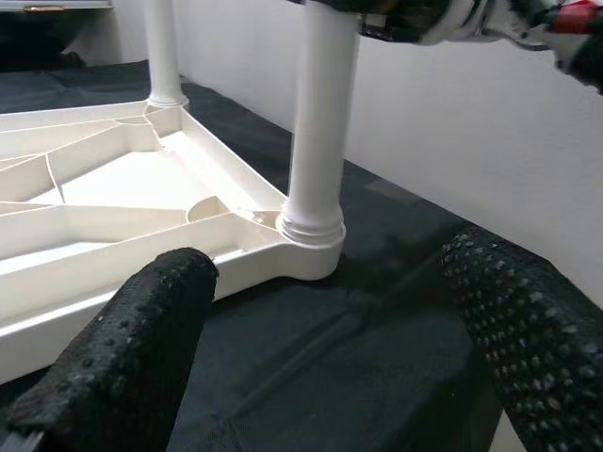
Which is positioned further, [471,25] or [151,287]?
[471,25]

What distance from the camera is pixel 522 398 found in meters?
0.07

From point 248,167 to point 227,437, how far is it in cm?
29.3

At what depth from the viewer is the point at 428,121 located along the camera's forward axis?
0.52 meters

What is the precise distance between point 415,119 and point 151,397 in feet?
1.73

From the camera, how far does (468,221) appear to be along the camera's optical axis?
48.8 cm

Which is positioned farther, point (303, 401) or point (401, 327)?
point (401, 327)

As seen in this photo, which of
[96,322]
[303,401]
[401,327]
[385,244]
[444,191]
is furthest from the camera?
[444,191]

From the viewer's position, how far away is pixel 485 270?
0.272 feet

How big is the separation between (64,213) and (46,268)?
90 mm

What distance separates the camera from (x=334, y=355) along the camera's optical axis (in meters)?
0.30

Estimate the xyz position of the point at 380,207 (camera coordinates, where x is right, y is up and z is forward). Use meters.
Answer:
(0.097, 0.023, 0.490)

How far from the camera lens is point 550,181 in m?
0.44

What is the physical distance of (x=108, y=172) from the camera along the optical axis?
0.47 metres

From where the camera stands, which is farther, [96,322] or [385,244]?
[385,244]

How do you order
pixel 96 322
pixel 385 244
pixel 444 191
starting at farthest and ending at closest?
pixel 444 191
pixel 385 244
pixel 96 322

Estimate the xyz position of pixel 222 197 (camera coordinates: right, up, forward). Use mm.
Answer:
(-96, 34, 458)

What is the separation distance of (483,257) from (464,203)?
0.47m

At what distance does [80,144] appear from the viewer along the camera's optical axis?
46.8 centimetres

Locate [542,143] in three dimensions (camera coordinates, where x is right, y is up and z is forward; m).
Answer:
(0.270, 0.094, 0.433)

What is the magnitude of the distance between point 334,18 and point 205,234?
0.689 ft

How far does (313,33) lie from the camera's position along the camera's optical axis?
271 millimetres

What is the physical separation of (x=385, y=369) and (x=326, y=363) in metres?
0.05
